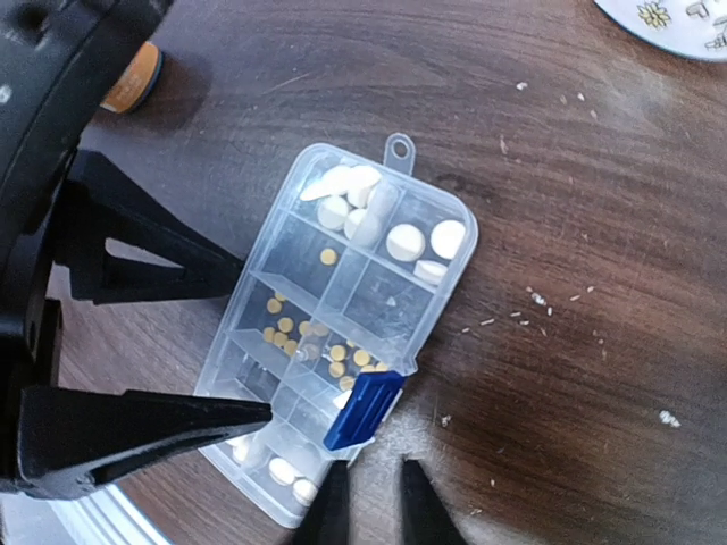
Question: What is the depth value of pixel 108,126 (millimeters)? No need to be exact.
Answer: 223 mm.

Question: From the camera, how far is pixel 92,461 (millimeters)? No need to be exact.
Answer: 64 mm.

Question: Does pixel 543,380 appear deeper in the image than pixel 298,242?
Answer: No.

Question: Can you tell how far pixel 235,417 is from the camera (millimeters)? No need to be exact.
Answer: 104 mm.

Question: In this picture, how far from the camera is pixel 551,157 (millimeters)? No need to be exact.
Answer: 115 mm.

